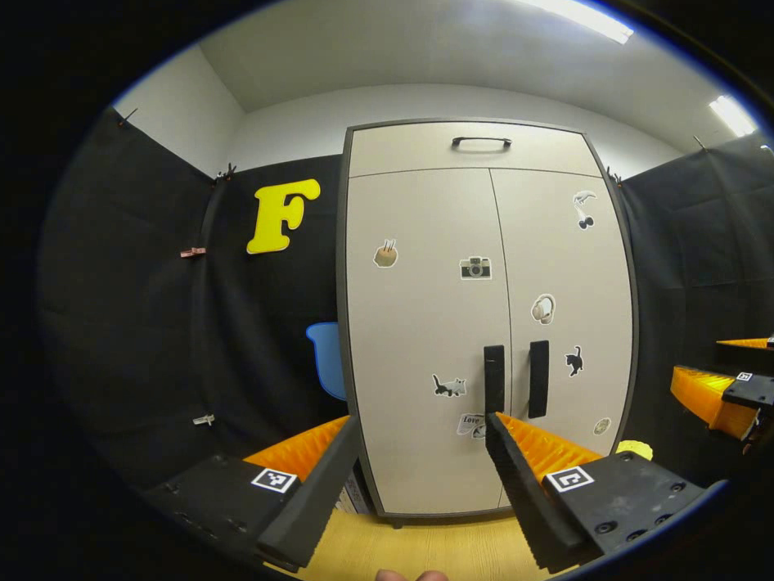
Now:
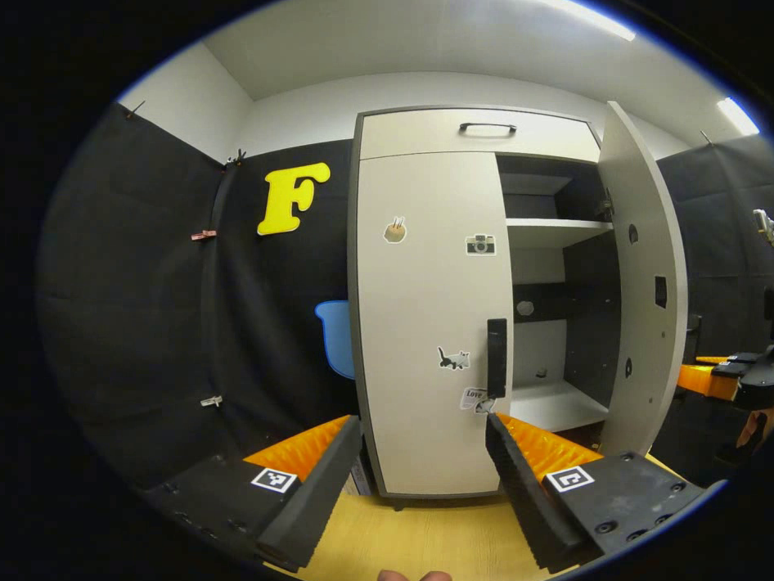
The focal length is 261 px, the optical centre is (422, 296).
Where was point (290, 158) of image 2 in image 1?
[280, 173]
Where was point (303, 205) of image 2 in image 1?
[292, 224]
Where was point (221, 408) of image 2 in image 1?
[213, 427]
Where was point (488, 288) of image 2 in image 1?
[484, 313]
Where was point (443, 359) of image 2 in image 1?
[439, 387]
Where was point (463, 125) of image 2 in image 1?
[456, 140]
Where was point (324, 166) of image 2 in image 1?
[314, 183]
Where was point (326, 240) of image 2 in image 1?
[314, 259]
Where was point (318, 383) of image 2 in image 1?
[310, 403]
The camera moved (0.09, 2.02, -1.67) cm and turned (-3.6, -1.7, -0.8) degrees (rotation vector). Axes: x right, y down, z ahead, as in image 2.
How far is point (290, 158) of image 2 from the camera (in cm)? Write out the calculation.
Match in image 1: (280, 173)
Lens distortion: too large to triangulate
Depth by eye ~ 84.7 cm
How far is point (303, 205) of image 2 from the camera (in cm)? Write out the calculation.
Match in image 1: (292, 224)
Lens distortion: too large to triangulate
Depth by eye ~ 84.1 cm
